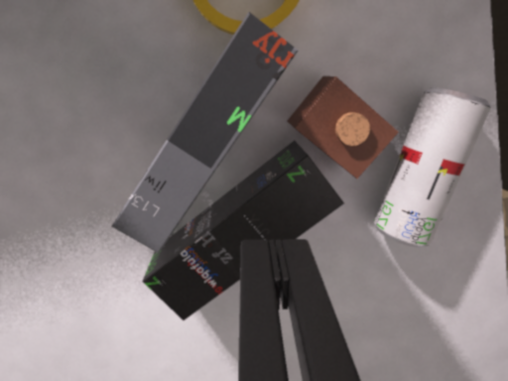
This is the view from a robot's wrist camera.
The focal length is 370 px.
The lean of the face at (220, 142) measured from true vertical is 90 deg.
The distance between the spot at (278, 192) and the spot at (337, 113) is 79 millimetres.
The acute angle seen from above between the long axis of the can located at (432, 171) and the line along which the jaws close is 75 deg.
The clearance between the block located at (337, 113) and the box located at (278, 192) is 9 millimetres.
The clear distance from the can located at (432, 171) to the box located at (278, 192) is 51 millimetres.
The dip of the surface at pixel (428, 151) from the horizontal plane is 43 deg.
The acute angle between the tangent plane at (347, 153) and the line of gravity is 90 deg.
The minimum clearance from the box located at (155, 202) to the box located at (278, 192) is 45 millimetres.
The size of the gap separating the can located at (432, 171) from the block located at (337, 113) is 19 millimetres.
